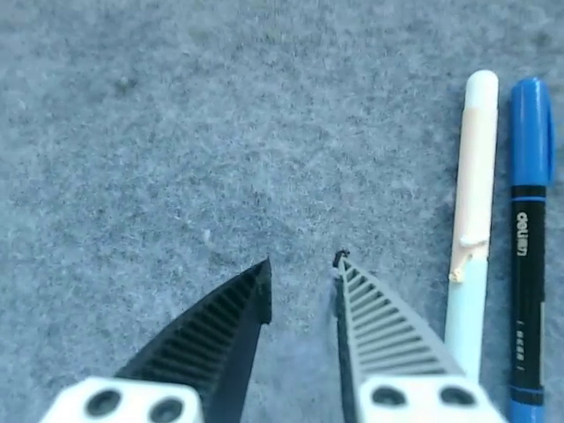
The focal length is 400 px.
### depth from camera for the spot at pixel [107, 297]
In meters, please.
Looks like 0.173m.

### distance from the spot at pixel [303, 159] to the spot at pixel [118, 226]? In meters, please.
I'd say 0.087m.

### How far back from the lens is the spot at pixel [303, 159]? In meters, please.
The camera is 0.172m from the spot at pixel [303, 159].

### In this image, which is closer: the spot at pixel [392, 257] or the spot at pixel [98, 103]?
The spot at pixel [392, 257] is the nearer one.

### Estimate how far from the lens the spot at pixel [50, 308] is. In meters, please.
Around 0.175m.

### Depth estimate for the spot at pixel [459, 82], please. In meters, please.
Around 0.169m.

